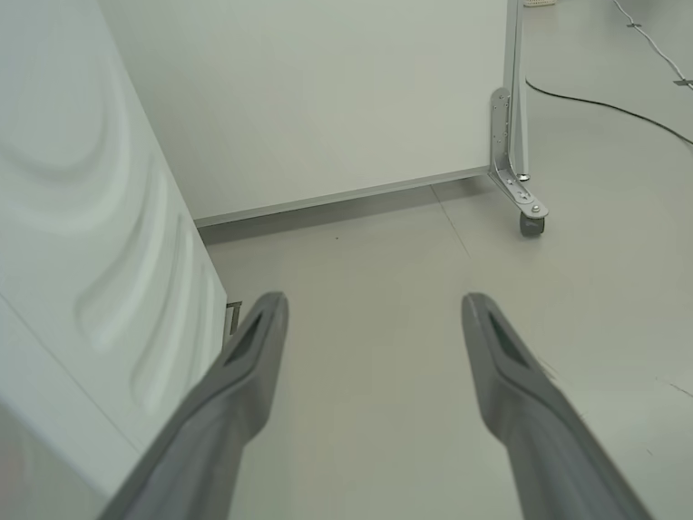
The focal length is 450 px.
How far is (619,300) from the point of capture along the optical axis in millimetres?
709

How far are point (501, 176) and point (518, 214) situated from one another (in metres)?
0.088

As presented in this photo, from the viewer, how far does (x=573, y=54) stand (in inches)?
71.16

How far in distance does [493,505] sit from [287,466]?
0.850 ft

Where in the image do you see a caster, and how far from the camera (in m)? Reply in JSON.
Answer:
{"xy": [532, 226], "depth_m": 0.843}

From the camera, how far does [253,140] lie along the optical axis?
2.791 feet

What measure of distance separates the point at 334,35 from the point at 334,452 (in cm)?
65.7

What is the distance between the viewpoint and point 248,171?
34.73 inches

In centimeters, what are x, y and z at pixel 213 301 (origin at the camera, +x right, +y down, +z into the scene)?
(-22.2, 6.9, 73.7)

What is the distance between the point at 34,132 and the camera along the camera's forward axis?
1.173ft

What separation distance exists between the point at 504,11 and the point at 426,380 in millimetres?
639

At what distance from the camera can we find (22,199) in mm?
320

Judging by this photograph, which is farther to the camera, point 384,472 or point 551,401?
point 384,472

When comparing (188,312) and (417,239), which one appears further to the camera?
(417,239)

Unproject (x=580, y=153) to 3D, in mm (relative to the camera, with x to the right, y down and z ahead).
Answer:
(580, -265, 1124)

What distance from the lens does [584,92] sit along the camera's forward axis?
1461 mm

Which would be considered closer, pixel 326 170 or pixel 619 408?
pixel 619 408

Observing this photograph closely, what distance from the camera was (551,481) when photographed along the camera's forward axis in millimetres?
59
